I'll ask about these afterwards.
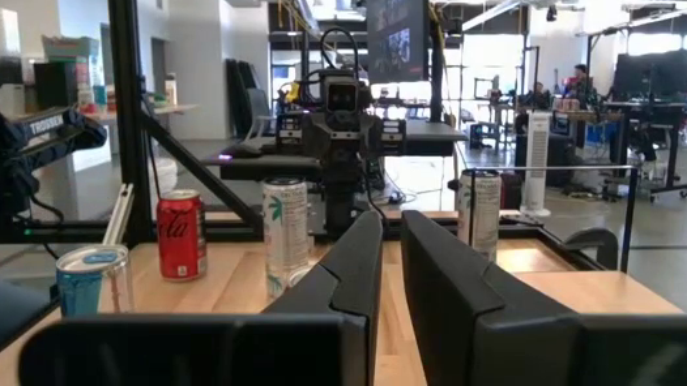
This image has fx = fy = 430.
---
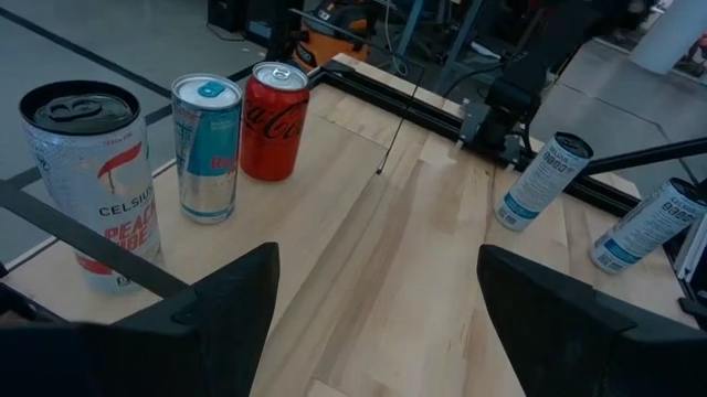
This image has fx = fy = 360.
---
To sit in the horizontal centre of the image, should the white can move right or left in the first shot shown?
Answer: left
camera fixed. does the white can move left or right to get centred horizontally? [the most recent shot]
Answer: left
